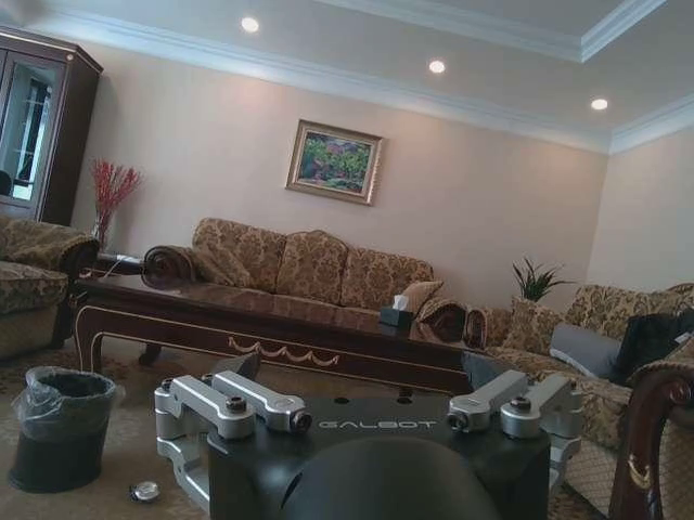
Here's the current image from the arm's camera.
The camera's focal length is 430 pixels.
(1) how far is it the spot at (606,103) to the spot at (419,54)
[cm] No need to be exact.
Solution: Roughly 169 cm in a straight line.
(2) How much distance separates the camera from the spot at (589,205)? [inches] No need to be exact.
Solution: 163 in or so.
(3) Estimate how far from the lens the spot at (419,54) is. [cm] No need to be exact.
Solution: Somewhere near 341 cm.
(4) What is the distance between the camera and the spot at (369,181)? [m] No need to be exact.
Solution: The camera is 3.96 m from the spot at (369,181).
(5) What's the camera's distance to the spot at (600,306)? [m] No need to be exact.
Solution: Maybe 2.64 m.
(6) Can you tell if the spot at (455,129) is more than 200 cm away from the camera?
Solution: yes
